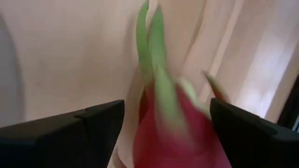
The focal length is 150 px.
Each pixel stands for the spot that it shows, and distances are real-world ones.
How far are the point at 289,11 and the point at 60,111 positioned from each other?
0.287m

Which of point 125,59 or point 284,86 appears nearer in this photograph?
point 125,59

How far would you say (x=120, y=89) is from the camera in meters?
0.143

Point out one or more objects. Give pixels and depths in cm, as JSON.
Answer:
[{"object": "pink dragon fruit", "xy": [179, 126], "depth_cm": 11.0}]

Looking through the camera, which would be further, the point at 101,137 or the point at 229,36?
the point at 229,36

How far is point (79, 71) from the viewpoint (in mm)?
129

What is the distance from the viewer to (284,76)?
0.694 feet

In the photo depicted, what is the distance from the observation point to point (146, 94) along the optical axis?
5.82 inches

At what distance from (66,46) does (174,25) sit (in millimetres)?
100

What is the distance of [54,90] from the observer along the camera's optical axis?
0.125m

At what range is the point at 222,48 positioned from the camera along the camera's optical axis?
17.0 cm

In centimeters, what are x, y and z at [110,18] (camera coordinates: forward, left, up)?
(13.0, 3.3, 5.6)

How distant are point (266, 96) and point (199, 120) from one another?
0.158 m

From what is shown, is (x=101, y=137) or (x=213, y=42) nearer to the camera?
(x=101, y=137)

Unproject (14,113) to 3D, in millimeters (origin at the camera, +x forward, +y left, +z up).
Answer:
(119, 106, -23)

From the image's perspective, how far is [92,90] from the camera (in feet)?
0.442

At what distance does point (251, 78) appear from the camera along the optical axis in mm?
193

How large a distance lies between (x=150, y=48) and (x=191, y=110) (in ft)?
0.221
